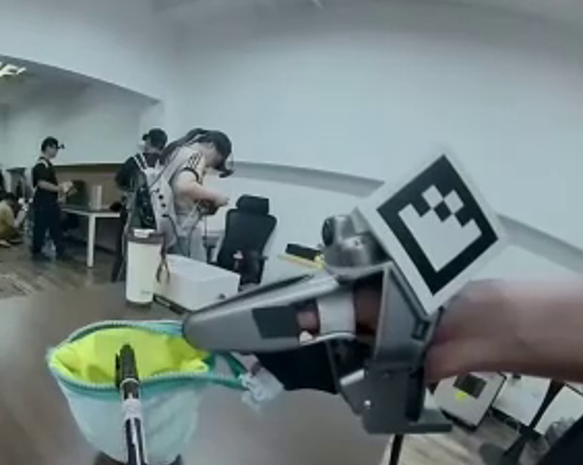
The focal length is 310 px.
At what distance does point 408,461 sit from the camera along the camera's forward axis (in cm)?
152.3

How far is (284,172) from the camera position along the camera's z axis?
10.936ft

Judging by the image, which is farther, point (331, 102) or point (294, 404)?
point (331, 102)

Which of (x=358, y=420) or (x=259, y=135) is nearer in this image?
(x=358, y=420)

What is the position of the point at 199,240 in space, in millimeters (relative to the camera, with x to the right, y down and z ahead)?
(-535, 35, 1865)

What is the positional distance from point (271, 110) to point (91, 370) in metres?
3.396

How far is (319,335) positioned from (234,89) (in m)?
3.685

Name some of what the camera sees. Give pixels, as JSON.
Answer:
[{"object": "pen", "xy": [129, 426]}, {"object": "pouch", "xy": [170, 422]}]

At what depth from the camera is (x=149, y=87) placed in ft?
11.516

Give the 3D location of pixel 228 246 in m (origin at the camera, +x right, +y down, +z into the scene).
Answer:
(-0.634, 0.135, 3.289)

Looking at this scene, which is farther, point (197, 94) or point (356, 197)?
point (197, 94)

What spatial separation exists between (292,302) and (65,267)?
420.6cm

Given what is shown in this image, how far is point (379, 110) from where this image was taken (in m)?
2.972

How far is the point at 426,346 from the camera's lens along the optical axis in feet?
0.575

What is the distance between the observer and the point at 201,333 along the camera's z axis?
18.6 cm

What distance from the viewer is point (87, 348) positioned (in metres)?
0.191

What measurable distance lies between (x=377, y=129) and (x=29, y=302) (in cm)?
296.9

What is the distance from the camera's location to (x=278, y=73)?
3284mm
